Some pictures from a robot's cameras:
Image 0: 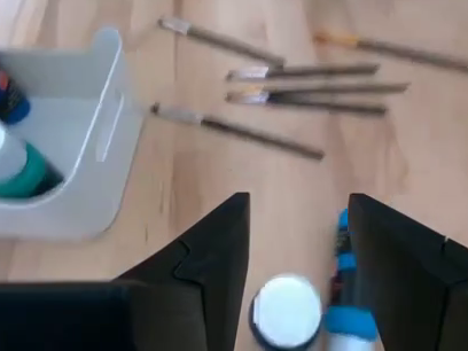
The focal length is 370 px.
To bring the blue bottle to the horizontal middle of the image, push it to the left.
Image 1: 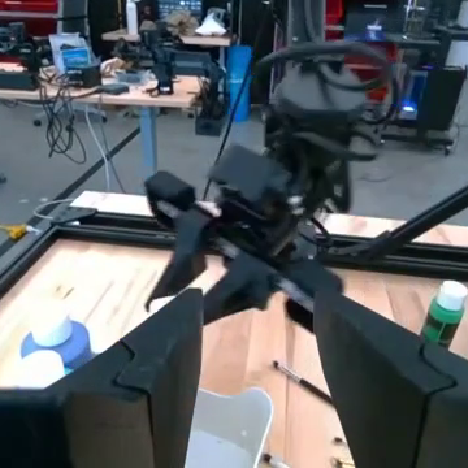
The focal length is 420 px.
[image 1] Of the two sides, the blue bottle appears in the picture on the left.
